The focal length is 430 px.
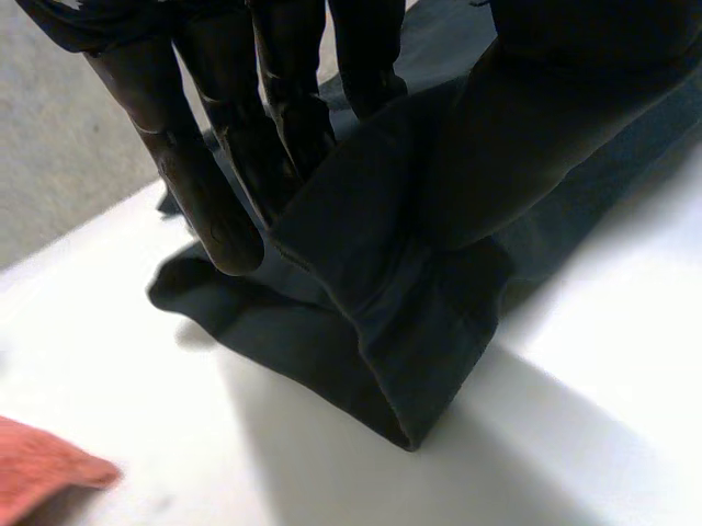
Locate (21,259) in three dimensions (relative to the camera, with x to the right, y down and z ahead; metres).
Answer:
(-0.468, -0.011, 0.604)

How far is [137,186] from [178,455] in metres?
0.54

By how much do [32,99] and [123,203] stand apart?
0.546ft

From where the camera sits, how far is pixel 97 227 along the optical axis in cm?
57.4

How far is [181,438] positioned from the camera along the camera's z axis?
0.721ft

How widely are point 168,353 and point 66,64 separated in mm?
508

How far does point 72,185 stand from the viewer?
1.999ft

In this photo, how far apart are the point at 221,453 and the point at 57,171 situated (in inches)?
22.34

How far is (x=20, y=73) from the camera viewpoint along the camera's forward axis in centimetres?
54.5

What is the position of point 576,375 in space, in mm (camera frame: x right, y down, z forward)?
(97, 47, 185)

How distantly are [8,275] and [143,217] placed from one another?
8.04 inches

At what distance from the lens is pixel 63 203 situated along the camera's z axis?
2.001 feet

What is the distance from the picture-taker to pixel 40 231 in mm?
607

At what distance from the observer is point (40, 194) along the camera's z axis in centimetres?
59.4

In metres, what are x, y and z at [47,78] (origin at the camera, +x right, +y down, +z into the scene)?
(-0.399, -0.247, 0.559)

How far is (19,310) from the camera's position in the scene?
412 millimetres

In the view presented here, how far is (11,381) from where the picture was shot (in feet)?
0.97
